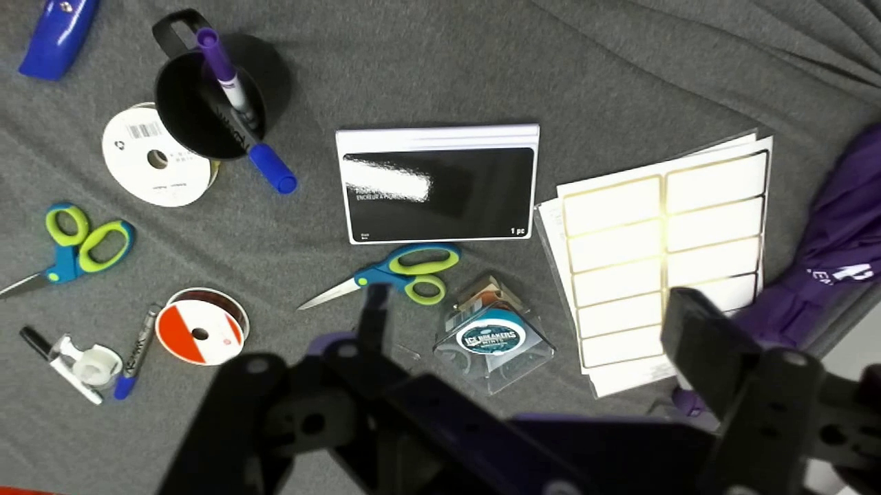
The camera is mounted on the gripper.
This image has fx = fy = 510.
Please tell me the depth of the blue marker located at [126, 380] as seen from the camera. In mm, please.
roughly 662 mm
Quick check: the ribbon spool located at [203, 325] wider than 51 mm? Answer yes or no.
yes
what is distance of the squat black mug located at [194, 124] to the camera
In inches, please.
roughly 15.8 in
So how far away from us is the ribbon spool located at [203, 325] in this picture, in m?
roughly 0.602 m
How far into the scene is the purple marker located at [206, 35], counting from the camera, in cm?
roughly 31.7 cm
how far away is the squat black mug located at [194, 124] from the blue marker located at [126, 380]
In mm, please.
roughly 434 mm
